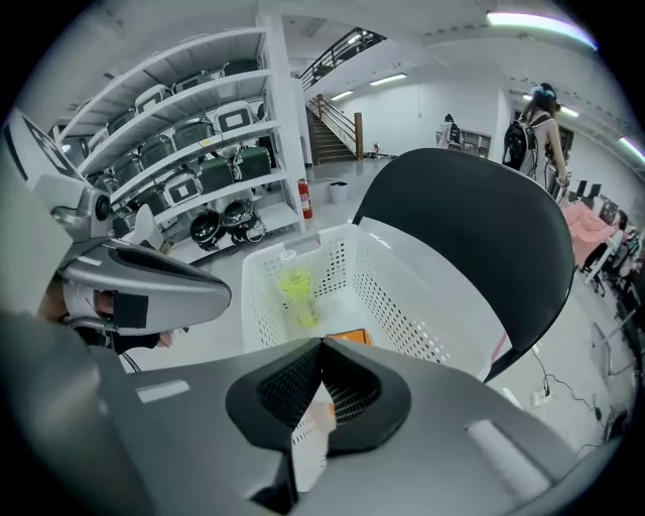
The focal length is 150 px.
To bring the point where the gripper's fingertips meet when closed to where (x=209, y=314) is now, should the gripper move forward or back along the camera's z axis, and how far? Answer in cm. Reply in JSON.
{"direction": "back", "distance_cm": 1.9}

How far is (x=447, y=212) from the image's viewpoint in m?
0.207

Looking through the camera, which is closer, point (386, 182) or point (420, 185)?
point (420, 185)

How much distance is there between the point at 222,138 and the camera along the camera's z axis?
30.50 inches

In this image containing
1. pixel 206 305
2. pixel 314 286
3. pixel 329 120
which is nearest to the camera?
pixel 206 305

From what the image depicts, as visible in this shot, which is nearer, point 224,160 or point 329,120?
point 224,160

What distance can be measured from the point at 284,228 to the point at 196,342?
52.45 inches

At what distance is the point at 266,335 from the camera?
228mm

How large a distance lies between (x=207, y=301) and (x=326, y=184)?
7.051 ft

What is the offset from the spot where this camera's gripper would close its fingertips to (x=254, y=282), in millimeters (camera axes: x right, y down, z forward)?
(-123, -14, 167)

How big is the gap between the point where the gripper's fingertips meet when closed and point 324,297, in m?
0.328

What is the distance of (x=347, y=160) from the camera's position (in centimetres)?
369.4

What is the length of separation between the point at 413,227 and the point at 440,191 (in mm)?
84

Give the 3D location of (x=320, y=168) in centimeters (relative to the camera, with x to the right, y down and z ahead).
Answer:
(-4.2, -214.5, 316.5)

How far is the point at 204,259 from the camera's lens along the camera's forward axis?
1417 mm

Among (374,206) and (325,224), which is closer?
(374,206)

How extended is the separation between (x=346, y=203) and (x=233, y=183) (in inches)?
56.39

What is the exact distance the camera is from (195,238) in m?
1.171

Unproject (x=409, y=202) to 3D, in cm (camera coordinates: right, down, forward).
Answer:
(17.4, -12.1, 27.0)

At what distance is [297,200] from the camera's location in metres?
1.323

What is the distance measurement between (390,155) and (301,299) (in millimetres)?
5308

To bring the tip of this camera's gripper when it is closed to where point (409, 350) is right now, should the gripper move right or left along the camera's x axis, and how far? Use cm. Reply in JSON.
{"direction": "right", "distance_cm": 17.7}

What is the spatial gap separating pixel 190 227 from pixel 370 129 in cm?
562.2

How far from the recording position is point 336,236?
0.336 metres

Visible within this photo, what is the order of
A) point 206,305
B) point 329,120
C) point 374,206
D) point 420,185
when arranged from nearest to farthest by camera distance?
point 206,305, point 420,185, point 374,206, point 329,120

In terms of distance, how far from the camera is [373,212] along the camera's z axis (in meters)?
0.352

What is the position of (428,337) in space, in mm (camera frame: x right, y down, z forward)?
(168, 118, 198)
